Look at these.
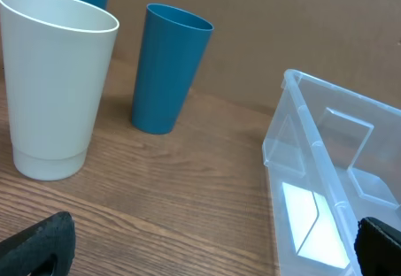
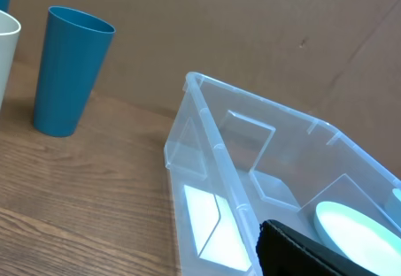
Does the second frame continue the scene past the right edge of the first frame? yes
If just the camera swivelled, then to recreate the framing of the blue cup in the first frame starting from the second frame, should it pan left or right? left
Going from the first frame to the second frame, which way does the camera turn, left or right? right
